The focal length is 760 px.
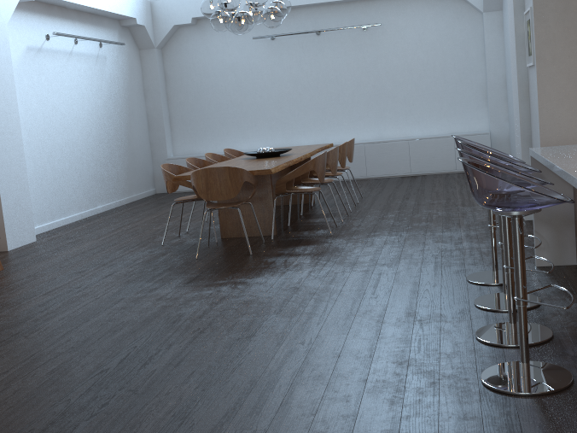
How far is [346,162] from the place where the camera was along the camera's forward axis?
1272cm

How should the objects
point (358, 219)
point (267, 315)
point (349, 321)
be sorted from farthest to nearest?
point (358, 219) → point (267, 315) → point (349, 321)

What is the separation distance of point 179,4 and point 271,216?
6528 millimetres

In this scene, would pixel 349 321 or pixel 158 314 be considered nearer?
pixel 349 321

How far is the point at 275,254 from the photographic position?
22.5 ft

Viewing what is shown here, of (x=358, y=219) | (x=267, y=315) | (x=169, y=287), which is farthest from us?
(x=358, y=219)

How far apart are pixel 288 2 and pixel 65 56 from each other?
3698 mm

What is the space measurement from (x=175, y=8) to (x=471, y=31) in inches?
199

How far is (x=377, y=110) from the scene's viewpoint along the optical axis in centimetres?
1293

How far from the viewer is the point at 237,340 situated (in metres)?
4.39

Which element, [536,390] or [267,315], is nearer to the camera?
[536,390]

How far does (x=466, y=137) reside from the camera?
12.2 metres

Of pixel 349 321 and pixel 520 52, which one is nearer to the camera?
pixel 349 321

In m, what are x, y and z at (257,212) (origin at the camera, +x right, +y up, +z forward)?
(-0.32, 0.05, 7.91)

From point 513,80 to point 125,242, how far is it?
176 inches

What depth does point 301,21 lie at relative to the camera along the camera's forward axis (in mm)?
12955

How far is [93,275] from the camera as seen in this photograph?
6.71 meters

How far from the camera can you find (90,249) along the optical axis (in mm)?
8117

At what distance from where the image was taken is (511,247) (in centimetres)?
391

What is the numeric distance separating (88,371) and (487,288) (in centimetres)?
258

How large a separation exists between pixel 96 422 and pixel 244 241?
14.4 feet

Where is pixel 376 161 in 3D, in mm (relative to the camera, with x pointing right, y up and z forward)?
(1479, 915, 12615)

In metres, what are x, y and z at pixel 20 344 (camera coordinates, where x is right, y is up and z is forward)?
(-1.66, -0.79, 4.75)
